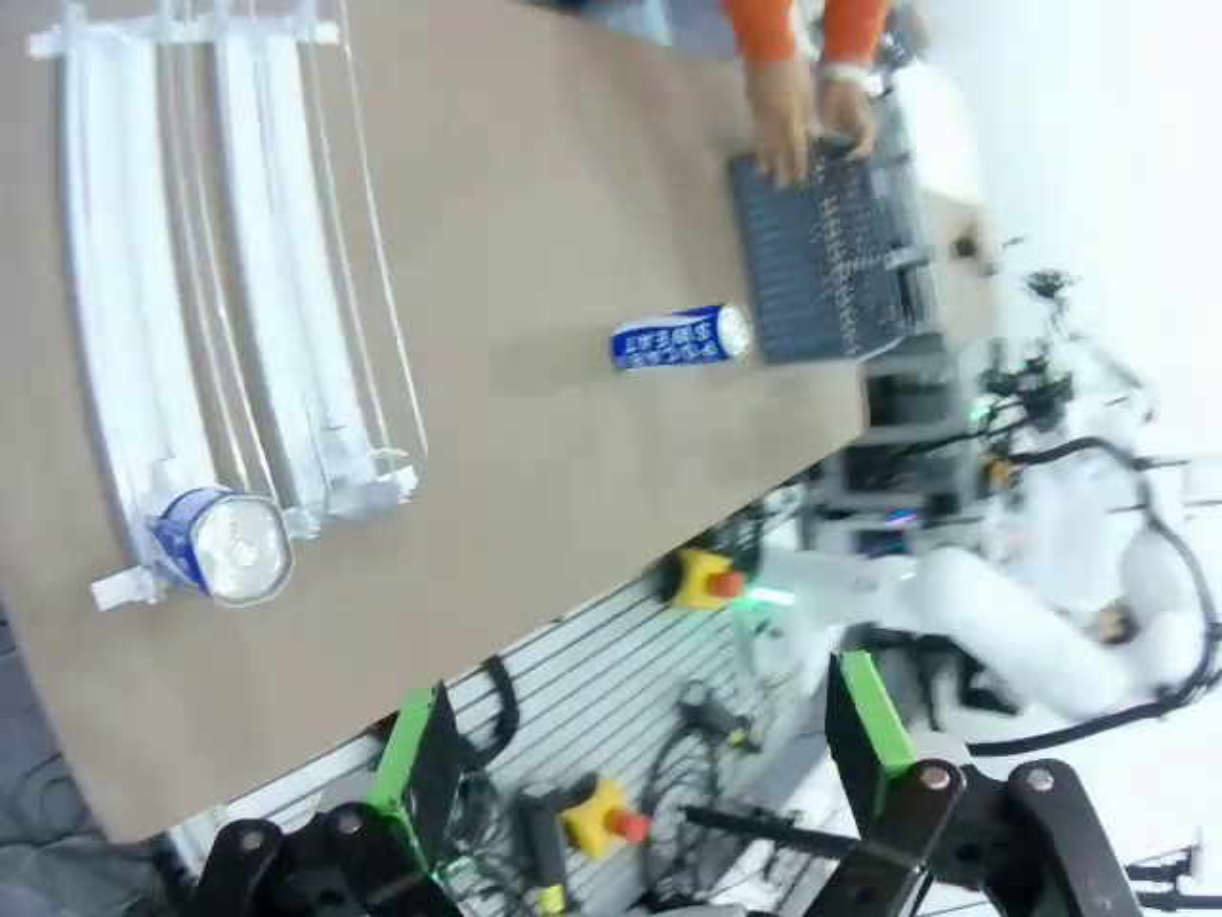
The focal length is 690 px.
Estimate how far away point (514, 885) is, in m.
0.708
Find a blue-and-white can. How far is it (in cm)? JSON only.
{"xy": [711, 333], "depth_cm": 60.0}
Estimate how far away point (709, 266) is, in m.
0.806
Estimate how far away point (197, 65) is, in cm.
34.8
